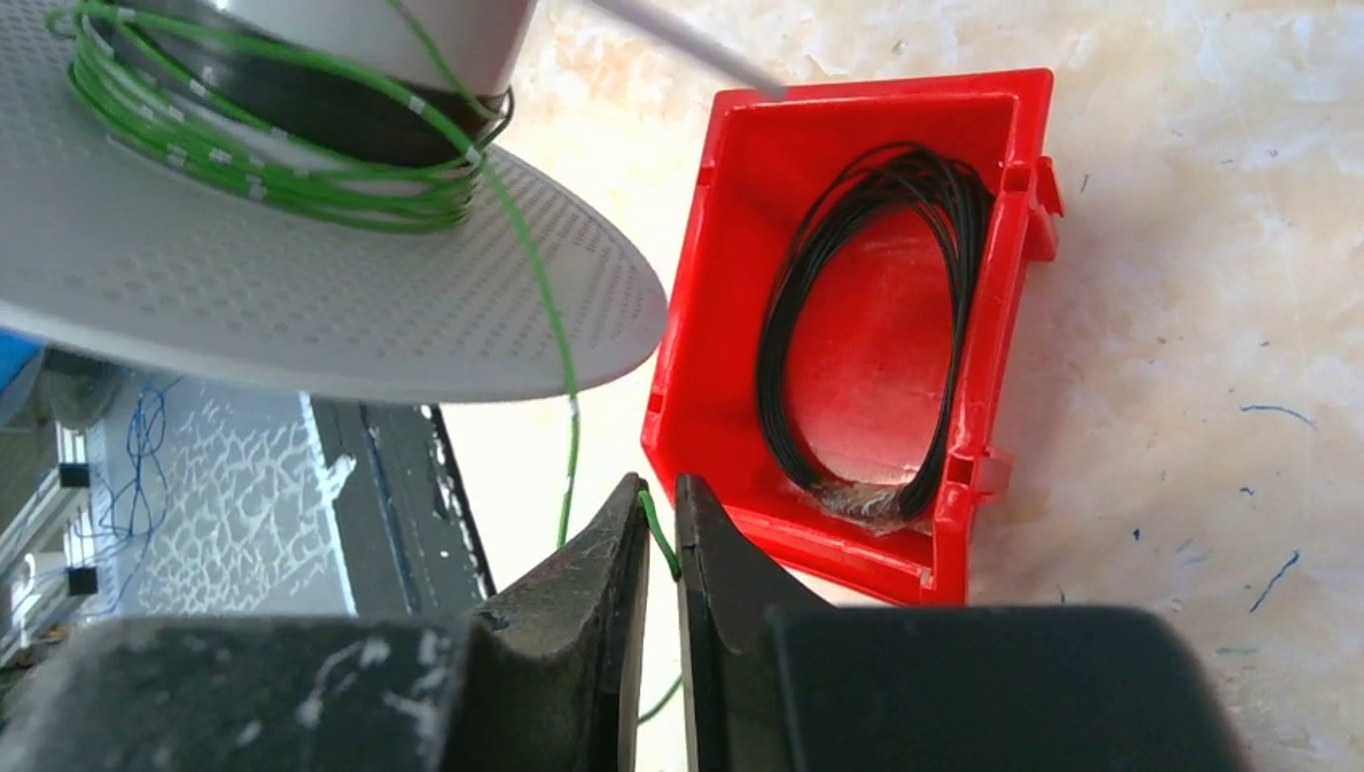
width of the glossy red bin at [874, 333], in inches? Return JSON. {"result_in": 4.7}
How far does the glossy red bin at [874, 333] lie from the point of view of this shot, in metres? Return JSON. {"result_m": 0.300}
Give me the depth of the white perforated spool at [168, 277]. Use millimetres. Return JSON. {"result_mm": 103}
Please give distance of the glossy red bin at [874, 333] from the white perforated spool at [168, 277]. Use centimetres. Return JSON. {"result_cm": 25.4}
